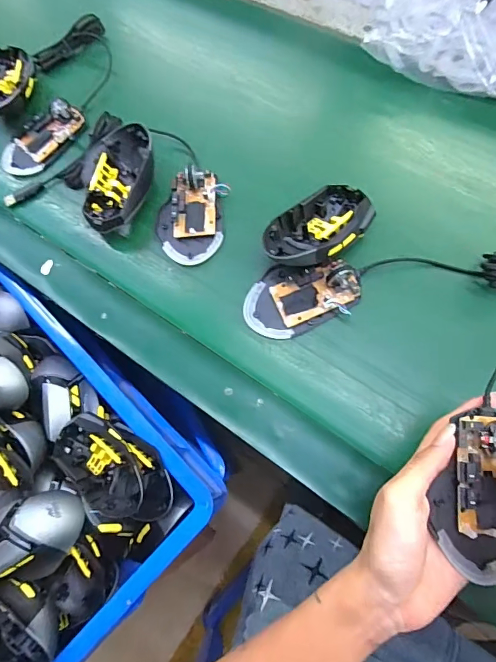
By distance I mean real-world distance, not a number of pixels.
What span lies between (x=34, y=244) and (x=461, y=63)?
1.660 ft

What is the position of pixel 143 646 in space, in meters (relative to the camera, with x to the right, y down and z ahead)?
(-0.258, 0.778, 1.020)

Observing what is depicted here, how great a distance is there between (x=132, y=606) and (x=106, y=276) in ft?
1.092

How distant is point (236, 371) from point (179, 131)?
291 mm

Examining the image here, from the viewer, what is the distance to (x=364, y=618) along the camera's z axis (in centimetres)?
27.0

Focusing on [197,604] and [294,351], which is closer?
[294,351]

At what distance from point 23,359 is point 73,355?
6.3 cm

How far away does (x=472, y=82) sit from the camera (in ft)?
1.420

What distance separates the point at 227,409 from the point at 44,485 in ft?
0.793

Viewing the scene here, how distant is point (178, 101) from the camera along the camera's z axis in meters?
0.494

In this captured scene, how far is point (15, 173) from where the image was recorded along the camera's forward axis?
1.630 ft

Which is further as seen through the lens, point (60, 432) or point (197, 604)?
point (197, 604)

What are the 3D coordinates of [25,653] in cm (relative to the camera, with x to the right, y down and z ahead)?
(-21.8, 31.5, 40.4)

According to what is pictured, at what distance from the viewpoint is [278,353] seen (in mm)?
396

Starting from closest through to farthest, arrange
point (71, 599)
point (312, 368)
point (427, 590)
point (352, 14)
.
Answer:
point (427, 590)
point (312, 368)
point (71, 599)
point (352, 14)

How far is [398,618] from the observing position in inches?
10.57

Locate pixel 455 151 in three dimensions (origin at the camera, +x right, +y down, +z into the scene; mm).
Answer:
(218, -188, 433)

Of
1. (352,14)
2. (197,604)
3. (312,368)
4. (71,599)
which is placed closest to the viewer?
(312,368)

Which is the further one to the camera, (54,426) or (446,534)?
(54,426)

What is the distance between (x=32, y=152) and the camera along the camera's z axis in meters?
0.493

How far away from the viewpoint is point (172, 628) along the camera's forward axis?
0.986m

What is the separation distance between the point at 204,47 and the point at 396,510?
21.84 inches

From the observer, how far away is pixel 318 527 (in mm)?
453
